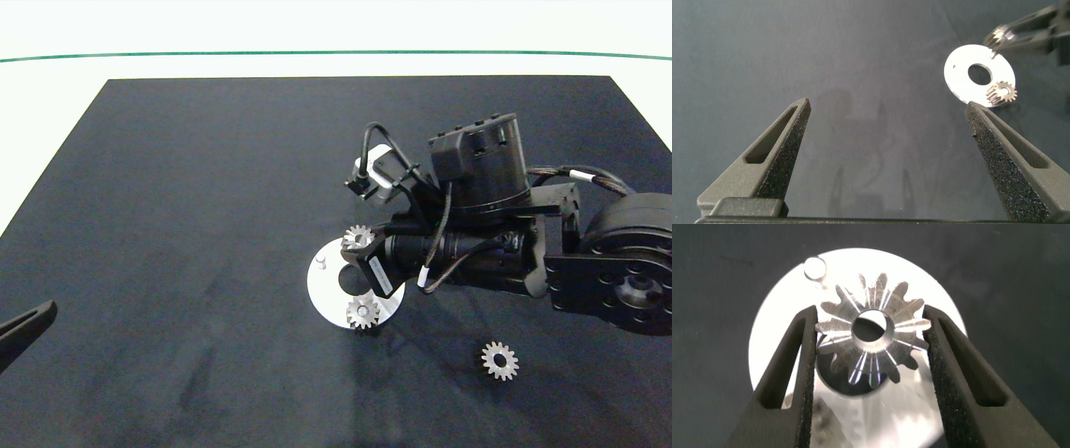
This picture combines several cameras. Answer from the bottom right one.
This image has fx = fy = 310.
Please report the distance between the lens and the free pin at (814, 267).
~6.8 inches.
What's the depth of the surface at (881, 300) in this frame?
~4.4 inches.
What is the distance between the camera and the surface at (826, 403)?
~7.6 inches.
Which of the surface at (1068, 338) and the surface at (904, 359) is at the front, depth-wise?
The surface at (904, 359).
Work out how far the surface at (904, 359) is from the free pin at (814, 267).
~3.6 inches.
